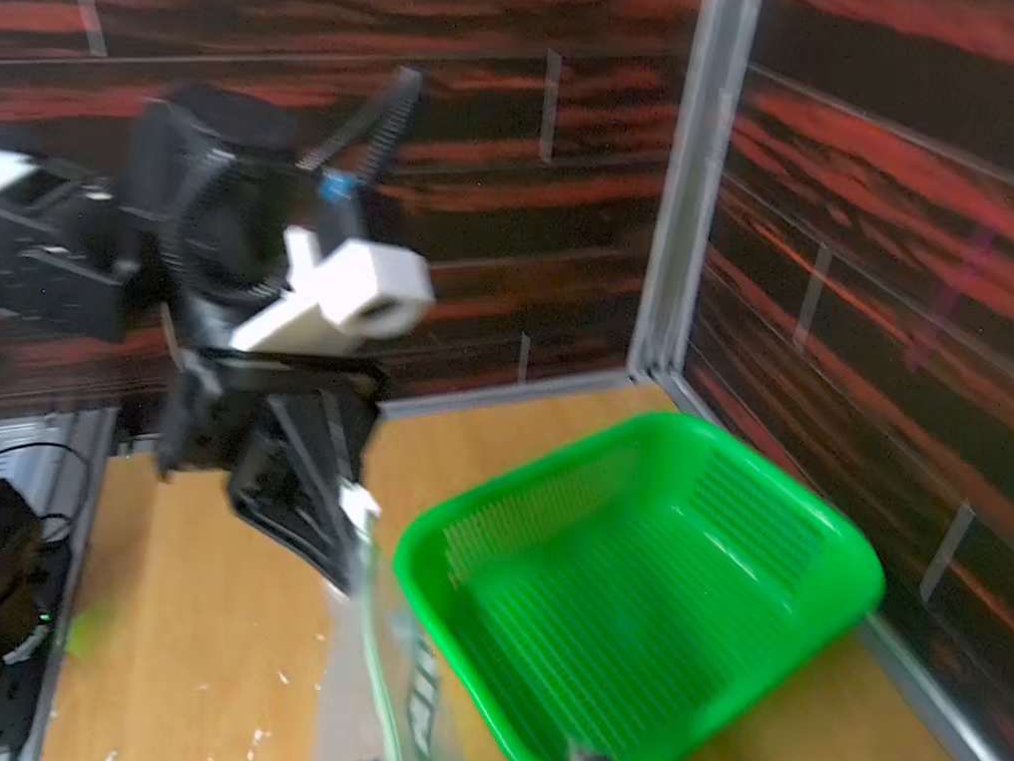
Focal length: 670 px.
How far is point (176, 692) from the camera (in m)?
0.570
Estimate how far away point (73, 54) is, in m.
0.634
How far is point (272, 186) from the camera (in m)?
0.301
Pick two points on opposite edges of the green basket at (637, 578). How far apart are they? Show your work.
True span ≈ 26.6 cm
Edge pixels: (540, 459), (738, 715)
Apparent span = √((738 - 540)² + (715 - 459)²) = 324 px
